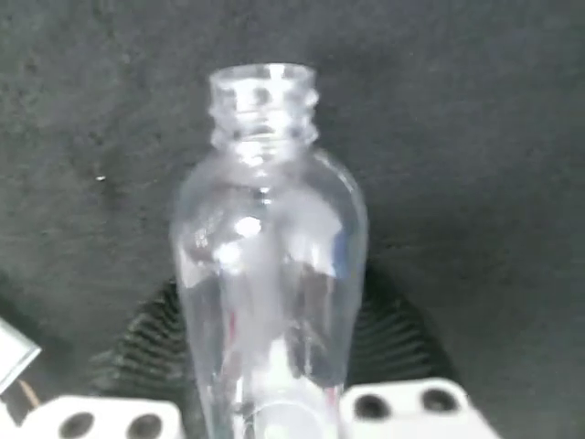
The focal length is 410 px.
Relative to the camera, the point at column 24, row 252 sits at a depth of 130 millimeters.
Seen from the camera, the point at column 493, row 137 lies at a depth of 105 millimeters.
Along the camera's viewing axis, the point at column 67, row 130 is 111 millimeters out.
